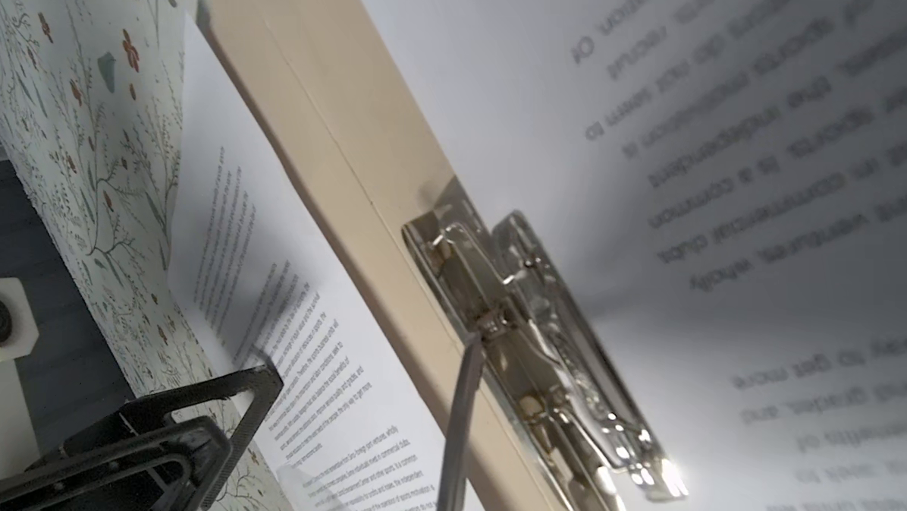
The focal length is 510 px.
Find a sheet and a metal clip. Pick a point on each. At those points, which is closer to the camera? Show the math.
Sheet: pixel (822, 102), depth ≈ 7.4 cm
Metal clip: pixel (494, 276), depth ≈ 13.0 cm
Compare the depths: 7.4 < 13.0
Closer: sheet
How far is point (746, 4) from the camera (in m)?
0.075
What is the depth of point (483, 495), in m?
0.170
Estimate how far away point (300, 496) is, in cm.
31.7
